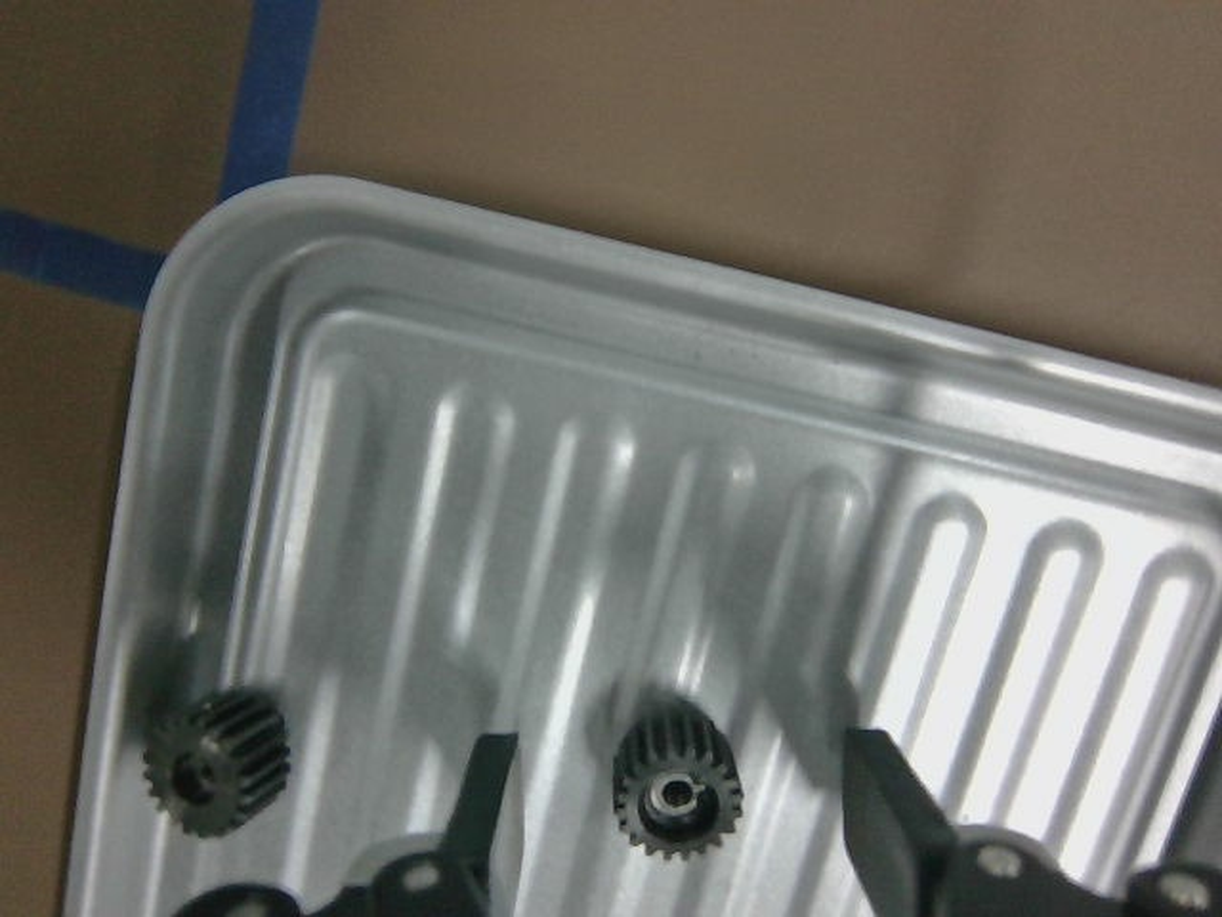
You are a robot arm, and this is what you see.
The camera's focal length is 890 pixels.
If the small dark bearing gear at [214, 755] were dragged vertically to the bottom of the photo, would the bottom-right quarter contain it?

no

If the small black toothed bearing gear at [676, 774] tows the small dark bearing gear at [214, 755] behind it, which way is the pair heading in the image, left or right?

right

